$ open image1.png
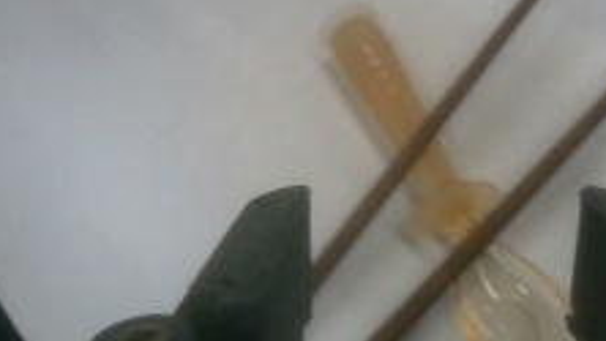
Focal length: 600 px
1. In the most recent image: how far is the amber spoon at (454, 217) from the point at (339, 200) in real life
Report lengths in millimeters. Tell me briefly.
Around 36 mm, point to point.
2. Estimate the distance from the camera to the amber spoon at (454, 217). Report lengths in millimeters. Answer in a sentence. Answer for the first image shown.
The amber spoon at (454, 217) sits about 170 mm away.
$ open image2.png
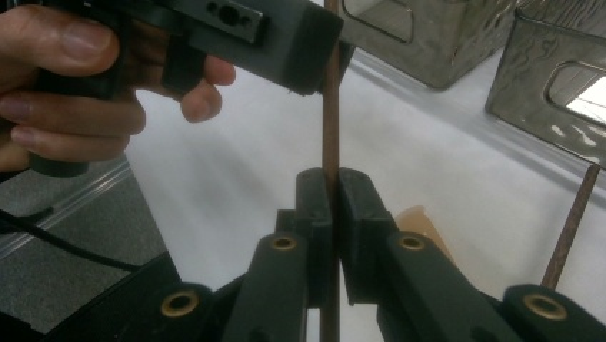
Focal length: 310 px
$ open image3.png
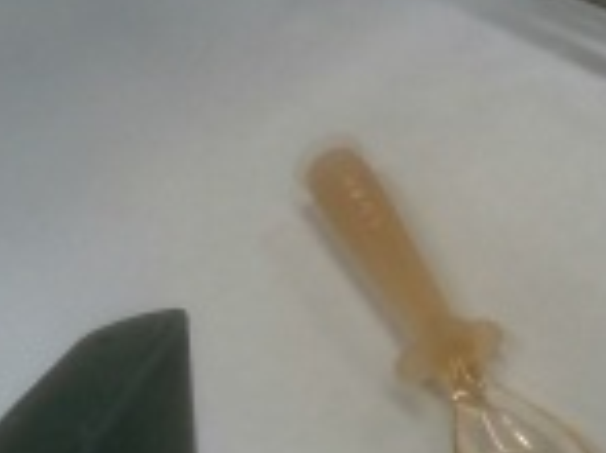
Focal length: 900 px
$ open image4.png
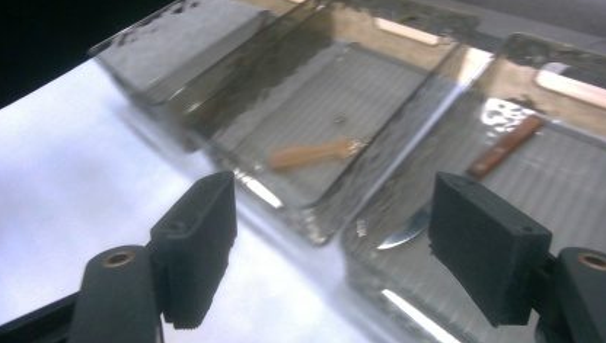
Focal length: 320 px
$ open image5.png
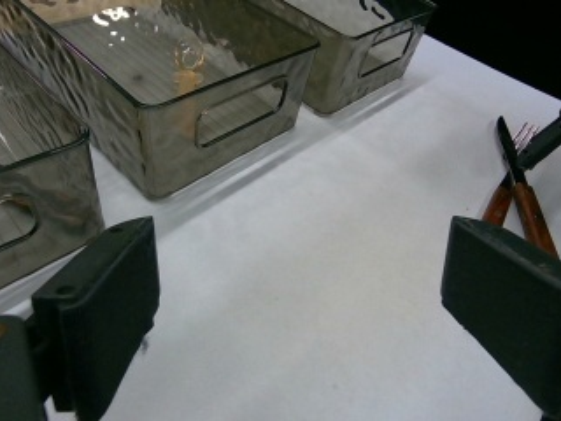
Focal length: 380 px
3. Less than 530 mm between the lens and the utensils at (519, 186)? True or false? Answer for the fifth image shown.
True
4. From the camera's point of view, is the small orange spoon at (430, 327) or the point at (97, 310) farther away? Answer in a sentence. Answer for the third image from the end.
The point at (97, 310) is further away.
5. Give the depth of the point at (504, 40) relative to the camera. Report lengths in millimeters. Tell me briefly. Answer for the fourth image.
284 mm from the camera.
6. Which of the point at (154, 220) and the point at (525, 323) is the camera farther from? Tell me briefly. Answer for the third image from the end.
Farther: the point at (154, 220)
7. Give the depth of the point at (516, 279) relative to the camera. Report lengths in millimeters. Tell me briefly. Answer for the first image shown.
Approximately 161 mm.
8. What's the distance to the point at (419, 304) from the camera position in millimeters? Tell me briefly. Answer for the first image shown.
Around 163 mm.
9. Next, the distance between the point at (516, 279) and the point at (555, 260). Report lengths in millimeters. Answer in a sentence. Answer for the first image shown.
They're about 13 mm apart.
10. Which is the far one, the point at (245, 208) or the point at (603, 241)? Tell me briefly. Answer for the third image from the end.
the point at (245, 208)
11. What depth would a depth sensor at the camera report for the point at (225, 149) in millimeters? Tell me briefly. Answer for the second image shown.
Close to 265 mm.
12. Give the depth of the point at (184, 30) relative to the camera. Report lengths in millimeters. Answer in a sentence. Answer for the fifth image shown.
It's roughly 384 mm from the lens.
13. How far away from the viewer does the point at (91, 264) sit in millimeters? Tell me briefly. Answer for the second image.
1011 mm.
